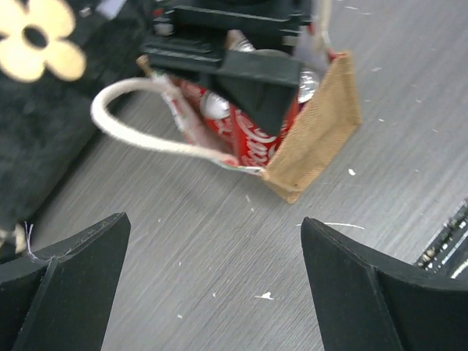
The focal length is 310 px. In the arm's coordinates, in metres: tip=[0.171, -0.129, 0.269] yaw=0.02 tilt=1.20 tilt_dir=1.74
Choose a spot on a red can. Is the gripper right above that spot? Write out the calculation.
Red can: pixel (214, 107)
Going straight down, the gripper lands at: (287, 256)
Gap right in the image ≈ -0.055 m
Gap up in the image ≈ 0.156 m
Image right, in the arm's axes = (cos(yaw), sin(yaw)) = (cos(0.02), sin(0.02)) = (1.000, 0.020)
Image up, in the arm's axes = (-sin(yaw), cos(yaw)) = (-0.020, 1.000)
Move = gap right × image right + gap up × image up = -0.055 × (1.000, 0.020) + 0.156 × (-0.020, 1.000) = (-0.058, 0.155) m
New position = tip + move = (0.171, -0.129) + (-0.058, 0.155) = (0.113, 0.026) m
Length of the move = √((-0.058)² + 0.155²) = 0.165 m
Lined up (within 0.02 m)? 0.165 ≥ 0.02, so no
